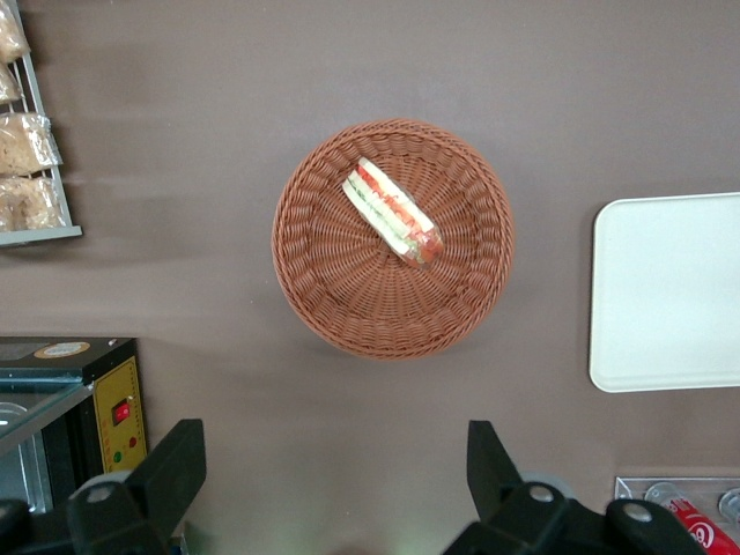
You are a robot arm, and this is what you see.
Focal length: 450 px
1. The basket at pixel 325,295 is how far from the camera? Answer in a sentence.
By my estimate, the basket at pixel 325,295 is 59.8 centimetres from the camera.
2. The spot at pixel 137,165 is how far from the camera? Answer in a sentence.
By my estimate, the spot at pixel 137,165 is 58.9 centimetres from the camera.
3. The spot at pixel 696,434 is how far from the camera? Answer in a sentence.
By my estimate, the spot at pixel 696,434 is 63.8 centimetres from the camera.
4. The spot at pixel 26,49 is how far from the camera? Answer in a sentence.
By my estimate, the spot at pixel 26,49 is 53.8 centimetres from the camera.
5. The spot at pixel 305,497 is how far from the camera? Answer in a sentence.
By my estimate, the spot at pixel 305,497 is 67.9 centimetres from the camera.
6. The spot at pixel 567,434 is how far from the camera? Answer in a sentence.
By my estimate, the spot at pixel 567,434 is 64.5 centimetres from the camera.
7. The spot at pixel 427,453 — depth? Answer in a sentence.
By my estimate, the spot at pixel 427,453 is 65.8 centimetres from the camera.
